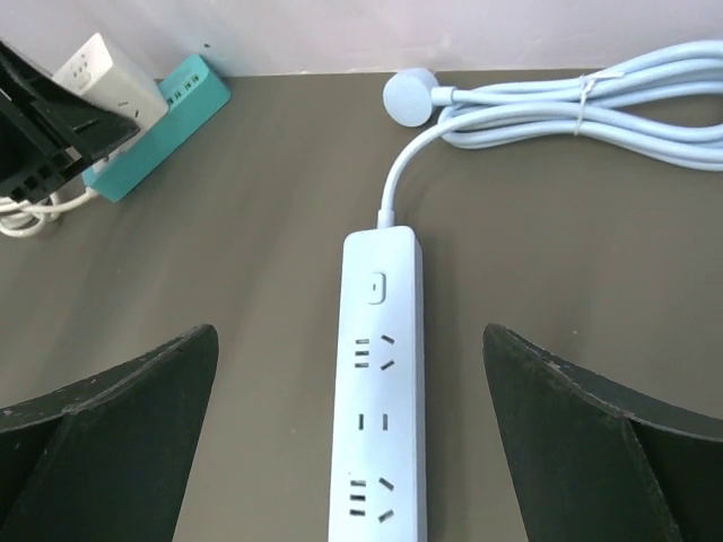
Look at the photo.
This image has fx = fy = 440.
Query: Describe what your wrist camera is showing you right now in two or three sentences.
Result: A white power strip lies on a grey-brown surface between two dark gripper fingers, with its cable leading back to a tied bundle near a pale wall. At the upper left there is a teal and white block with sockets or slots, next to a black object and some white cord.
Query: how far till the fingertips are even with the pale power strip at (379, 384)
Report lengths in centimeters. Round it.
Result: 2
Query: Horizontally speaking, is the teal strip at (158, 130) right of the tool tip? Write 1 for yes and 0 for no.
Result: 0
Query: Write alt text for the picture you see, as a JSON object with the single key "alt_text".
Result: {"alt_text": "A white power strip with a coiled cable on a grey-brown surface, seen between two dark gripper fingers"}
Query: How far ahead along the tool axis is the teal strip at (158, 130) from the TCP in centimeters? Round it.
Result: 28
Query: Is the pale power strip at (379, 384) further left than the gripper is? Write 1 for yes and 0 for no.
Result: 0
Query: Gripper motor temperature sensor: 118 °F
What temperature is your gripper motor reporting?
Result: 118 °F
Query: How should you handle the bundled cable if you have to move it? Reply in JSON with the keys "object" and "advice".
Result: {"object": "bundled cable", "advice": "Grip the bundle gently near the tie, avoid pinching or sharply bending it, and do not pull against the end that is attached to the strip."}
